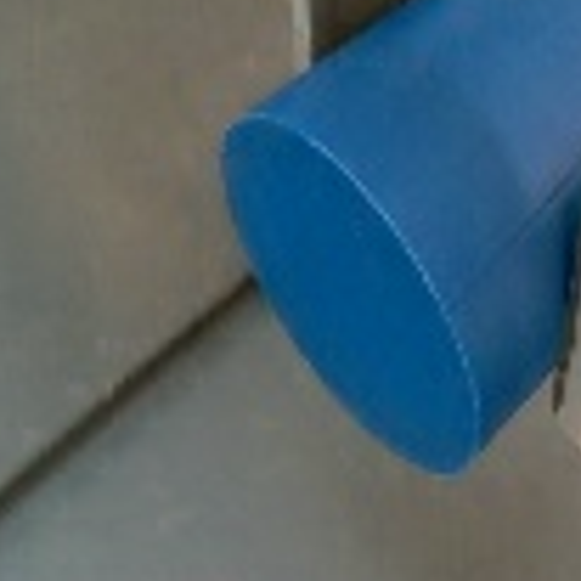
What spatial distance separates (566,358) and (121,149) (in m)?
0.132

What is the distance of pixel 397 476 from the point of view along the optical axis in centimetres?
21.1

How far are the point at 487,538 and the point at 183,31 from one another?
123 millimetres

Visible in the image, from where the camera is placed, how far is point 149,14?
0.233m

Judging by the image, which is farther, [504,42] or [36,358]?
[36,358]

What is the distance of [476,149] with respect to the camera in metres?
0.126

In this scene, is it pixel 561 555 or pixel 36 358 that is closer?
pixel 561 555

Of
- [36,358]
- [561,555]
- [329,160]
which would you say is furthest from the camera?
[36,358]

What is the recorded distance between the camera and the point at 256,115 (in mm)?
136

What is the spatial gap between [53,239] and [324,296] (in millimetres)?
101

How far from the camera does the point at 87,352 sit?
221 millimetres

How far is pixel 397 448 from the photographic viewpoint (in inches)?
5.63

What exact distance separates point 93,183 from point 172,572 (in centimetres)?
7.3

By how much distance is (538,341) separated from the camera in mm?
127

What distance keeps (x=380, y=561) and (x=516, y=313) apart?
8.9 cm

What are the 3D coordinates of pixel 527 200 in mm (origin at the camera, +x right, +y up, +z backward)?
(34, 10, -125)

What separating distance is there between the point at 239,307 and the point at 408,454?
0.365ft

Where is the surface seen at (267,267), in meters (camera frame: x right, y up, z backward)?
(-0.003, 0.003, -0.151)

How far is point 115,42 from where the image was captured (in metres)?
0.230

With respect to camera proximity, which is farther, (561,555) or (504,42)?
(561,555)

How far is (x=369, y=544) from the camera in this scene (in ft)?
0.662

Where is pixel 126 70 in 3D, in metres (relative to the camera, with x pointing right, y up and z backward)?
(-0.039, 0.040, -0.230)

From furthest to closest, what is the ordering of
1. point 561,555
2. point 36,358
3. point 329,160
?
point 36,358, point 561,555, point 329,160
